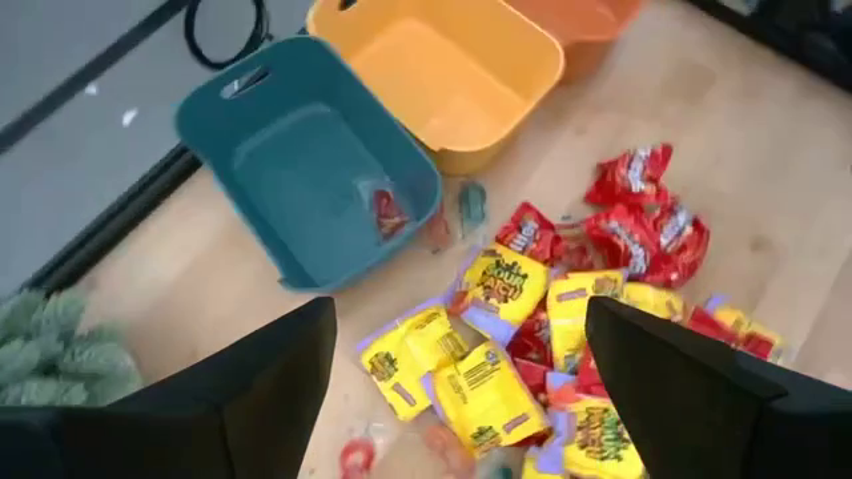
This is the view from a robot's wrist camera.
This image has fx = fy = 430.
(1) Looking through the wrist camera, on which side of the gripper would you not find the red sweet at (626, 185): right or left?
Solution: left
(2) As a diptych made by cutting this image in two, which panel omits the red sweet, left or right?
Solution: left
